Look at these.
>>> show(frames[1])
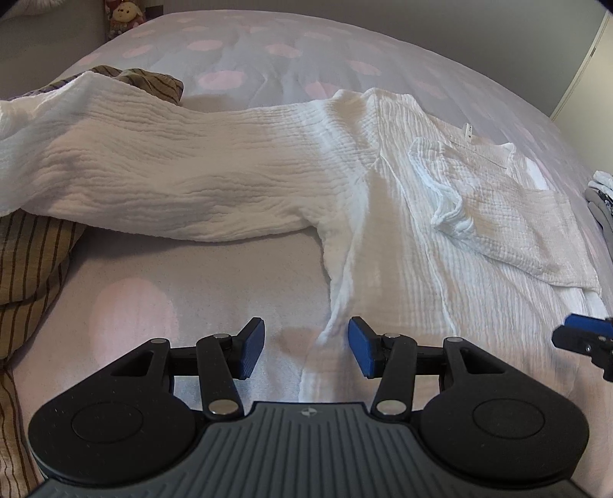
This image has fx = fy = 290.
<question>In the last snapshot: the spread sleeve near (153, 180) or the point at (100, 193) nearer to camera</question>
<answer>The point at (100, 193).</answer>
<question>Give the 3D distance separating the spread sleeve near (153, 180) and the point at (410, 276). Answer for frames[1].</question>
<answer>Approximately 0.195 metres.</answer>
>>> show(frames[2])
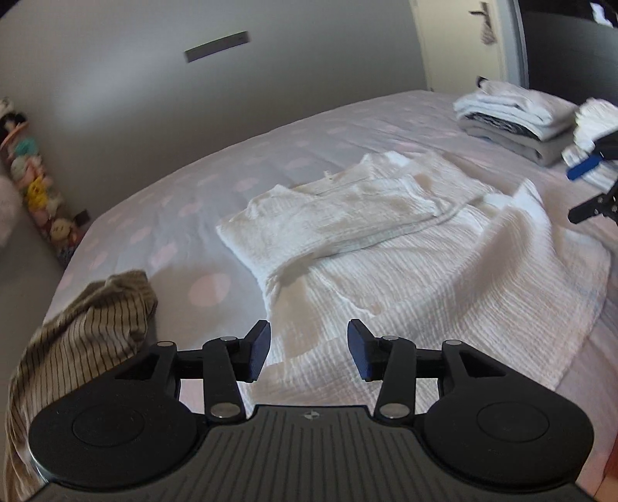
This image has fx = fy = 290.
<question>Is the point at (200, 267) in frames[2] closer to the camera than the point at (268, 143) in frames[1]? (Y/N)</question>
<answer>N.</answer>
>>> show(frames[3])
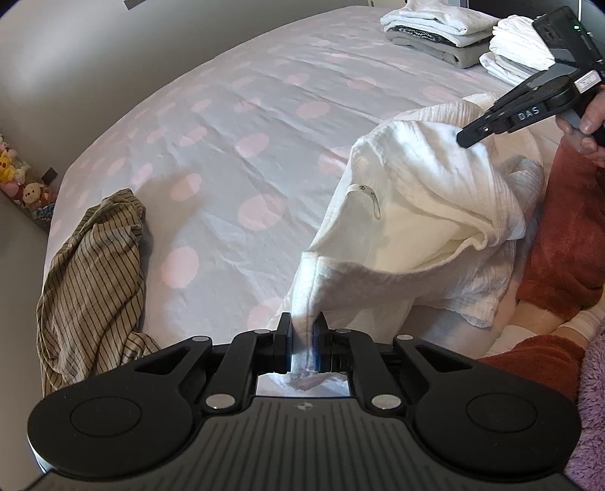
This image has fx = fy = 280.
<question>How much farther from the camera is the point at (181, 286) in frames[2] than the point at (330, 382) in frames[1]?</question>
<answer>0.272 metres.</answer>
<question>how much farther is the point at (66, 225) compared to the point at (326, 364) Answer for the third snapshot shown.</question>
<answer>Approximately 0.468 metres.</answer>
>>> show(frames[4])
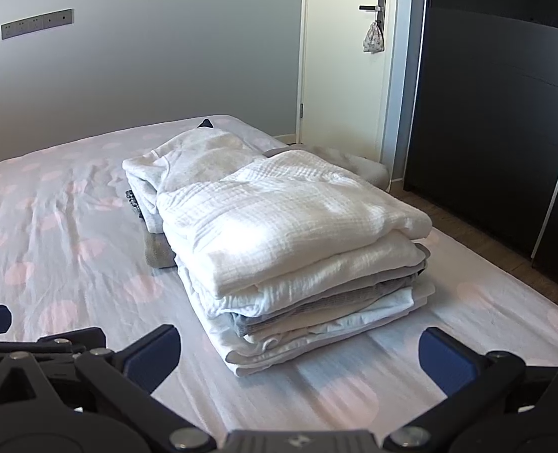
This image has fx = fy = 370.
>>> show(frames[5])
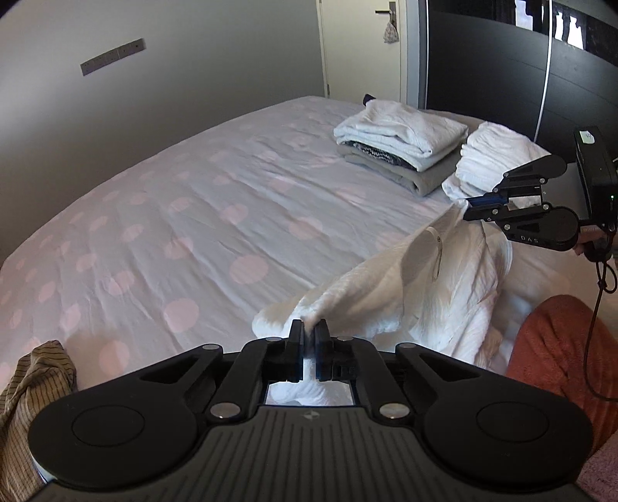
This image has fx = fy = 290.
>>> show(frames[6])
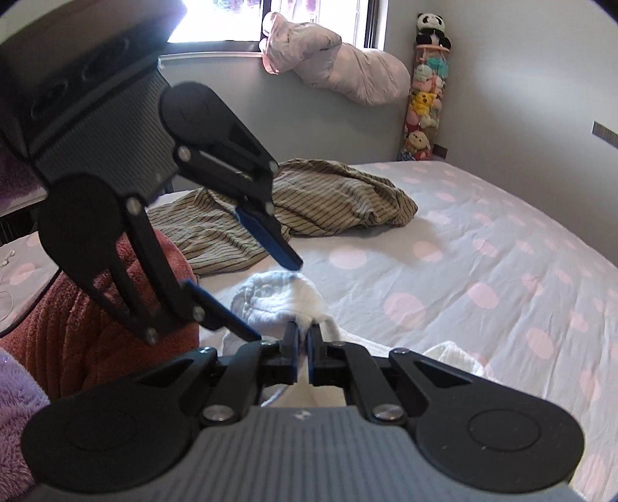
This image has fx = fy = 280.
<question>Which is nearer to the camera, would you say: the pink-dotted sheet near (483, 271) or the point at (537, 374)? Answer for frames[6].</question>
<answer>The point at (537, 374).</answer>
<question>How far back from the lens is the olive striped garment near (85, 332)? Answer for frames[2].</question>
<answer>Approximately 0.277 metres.</answer>
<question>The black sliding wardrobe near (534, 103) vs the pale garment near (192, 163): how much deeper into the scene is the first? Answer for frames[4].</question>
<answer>Approximately 0.496 metres.</answer>
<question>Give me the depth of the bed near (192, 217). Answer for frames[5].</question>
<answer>Approximately 0.611 metres.</answer>
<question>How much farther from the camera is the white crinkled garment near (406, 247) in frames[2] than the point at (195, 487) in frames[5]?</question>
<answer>0.327 metres.</answer>
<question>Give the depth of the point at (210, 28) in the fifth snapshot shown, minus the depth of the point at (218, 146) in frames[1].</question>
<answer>1.089 metres.</answer>
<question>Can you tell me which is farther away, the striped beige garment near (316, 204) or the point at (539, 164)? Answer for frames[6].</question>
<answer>The point at (539, 164).</answer>
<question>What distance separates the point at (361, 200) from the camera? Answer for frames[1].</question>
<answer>Approximately 0.231 metres.</answer>
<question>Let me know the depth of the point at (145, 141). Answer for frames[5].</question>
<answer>Approximately 1.491 metres.</answer>
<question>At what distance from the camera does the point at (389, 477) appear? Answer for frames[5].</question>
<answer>Approximately 0.039 metres.</answer>
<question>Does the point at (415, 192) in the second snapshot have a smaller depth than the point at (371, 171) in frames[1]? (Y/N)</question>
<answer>N.</answer>
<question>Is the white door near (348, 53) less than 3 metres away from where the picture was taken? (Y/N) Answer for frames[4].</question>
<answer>Y.</answer>
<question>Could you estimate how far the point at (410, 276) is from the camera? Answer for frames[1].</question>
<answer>Approximately 0.201 metres.</answer>
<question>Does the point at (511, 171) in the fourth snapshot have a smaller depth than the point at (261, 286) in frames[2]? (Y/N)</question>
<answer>N.</answer>
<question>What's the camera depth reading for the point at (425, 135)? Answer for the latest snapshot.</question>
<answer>Approximately 1.906 metres.</answer>
